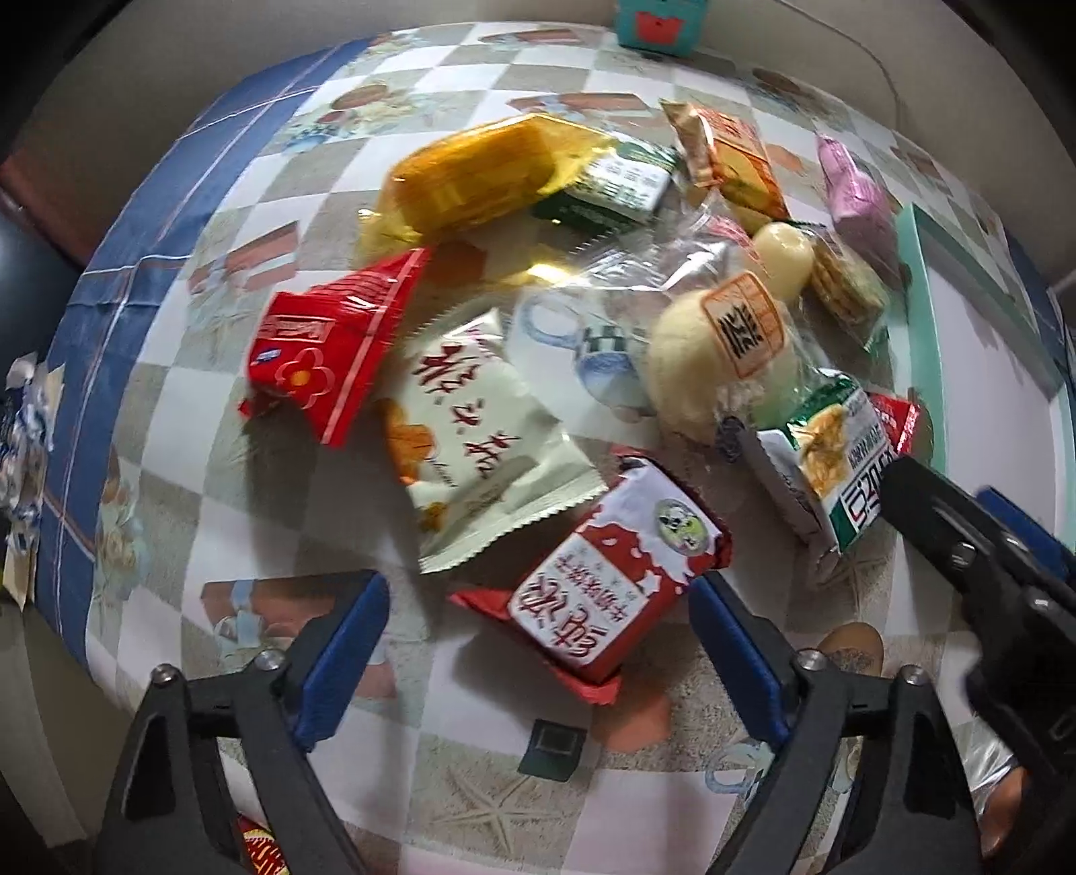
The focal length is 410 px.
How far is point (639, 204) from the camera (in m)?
0.148
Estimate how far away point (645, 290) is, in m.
0.120
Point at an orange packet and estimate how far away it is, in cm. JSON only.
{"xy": [485, 176], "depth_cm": 13.9}
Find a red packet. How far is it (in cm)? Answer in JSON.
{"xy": [330, 351], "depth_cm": 11.7}
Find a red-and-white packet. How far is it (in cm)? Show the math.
Pixel: (606, 579)
Opposite edges: (535, 645), (673, 479)
Size in pixels = √((673 - 535)² + (645 - 479)²) = 216 px
True size ≈ 6.6 cm
Depth = focal length · true size / size in pixels = 410 · 6.6 / 216 = 12.5 cm
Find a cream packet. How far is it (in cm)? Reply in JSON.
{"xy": [471, 431], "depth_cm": 13.4}
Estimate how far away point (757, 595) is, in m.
0.138
